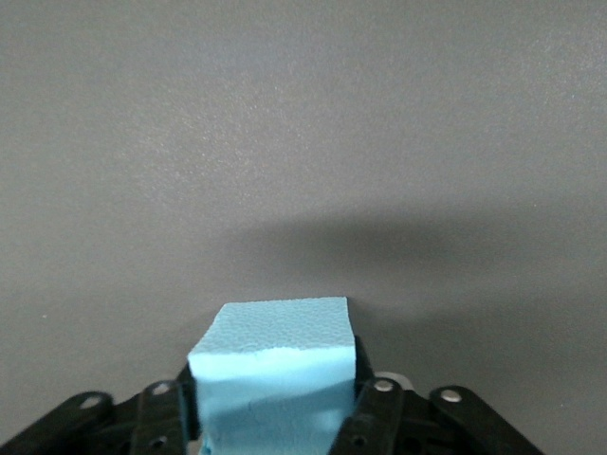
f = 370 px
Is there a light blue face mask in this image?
no

At what distance from the camera does the spot at x=137, y=342 appear? (in centimeters)
Maybe 17.7 centimeters.

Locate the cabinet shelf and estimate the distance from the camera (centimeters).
I can't see the cabinet shelf here.

How far is the spot at x=156, y=351 from where the picture was taken? (in centimeters)
Close to 17.7 centimeters.

Give the pixel coordinates of the blue block.
x=275, y=359

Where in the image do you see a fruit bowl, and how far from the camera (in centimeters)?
I don't see any fruit bowl in this image.

